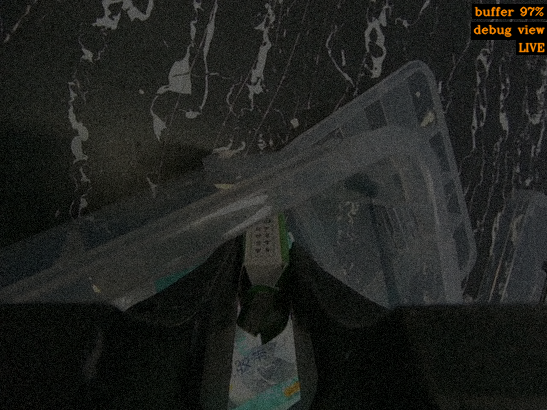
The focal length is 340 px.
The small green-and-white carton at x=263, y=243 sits 5 inches from the camera.
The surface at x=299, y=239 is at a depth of 9 inches.
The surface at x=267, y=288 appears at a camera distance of 5 inches.
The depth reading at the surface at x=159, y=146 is 7 inches.
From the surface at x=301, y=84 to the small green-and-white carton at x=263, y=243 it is 5 inches.
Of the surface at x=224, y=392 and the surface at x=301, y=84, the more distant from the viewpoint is the surface at x=301, y=84.
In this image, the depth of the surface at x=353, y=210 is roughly 10 inches.
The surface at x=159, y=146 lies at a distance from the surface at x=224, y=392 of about 5 inches.
